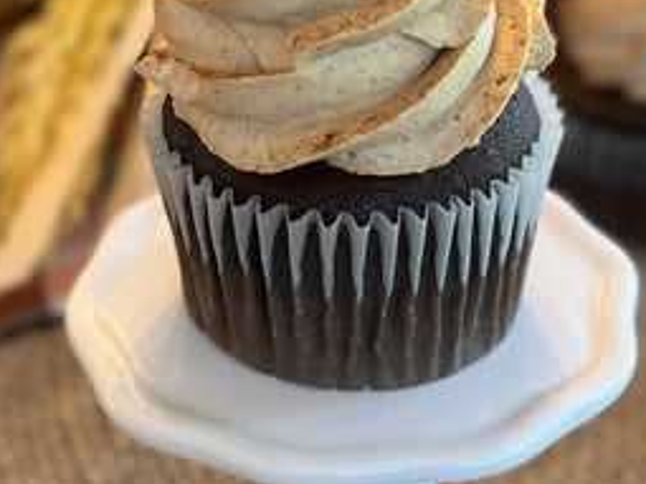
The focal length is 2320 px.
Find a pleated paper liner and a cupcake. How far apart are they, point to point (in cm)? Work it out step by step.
Pleated paper liner: pixel (358, 269), depth ≈ 37.5 cm
Cupcake: pixel (348, 87), depth ≈ 36.3 cm
Gap across the image ≈ 2.9 cm
Depth gap = 37.5 - 36.3 = 1.2 cm
Total distance = √(gap across the image² + depth gap²) = √(2.9² + 1.2²) = 3.1 cm
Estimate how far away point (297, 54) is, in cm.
35.9
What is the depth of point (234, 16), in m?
0.36
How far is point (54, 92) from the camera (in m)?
0.53
